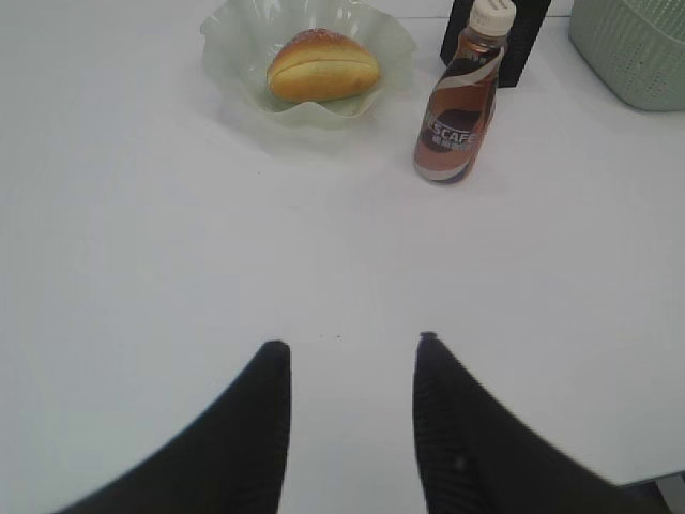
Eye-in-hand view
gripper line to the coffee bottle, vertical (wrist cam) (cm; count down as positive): -1.9
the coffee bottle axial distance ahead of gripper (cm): 33.4
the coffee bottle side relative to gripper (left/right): right
